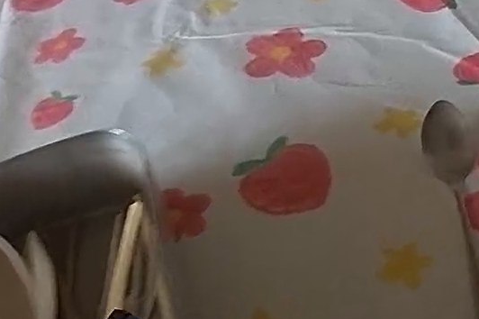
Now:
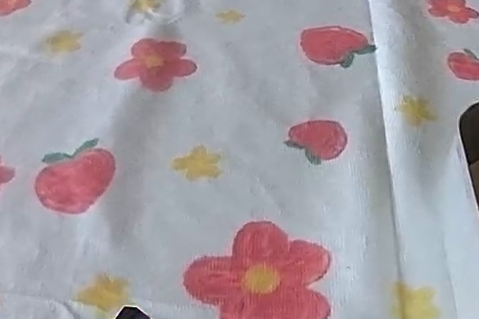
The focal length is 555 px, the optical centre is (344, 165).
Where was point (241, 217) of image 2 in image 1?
out of view
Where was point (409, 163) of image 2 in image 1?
out of view
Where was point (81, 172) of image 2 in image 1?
out of view
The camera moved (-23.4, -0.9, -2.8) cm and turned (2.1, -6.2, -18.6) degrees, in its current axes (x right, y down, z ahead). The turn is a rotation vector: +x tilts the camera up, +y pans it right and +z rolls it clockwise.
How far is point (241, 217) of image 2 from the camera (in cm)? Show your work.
In image 1: out of view, so can't triangulate
Depth by eye ~ 28.3 cm
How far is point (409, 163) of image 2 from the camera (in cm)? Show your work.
In image 1: out of view, so can't triangulate
Depth by eye ~ 31.9 cm
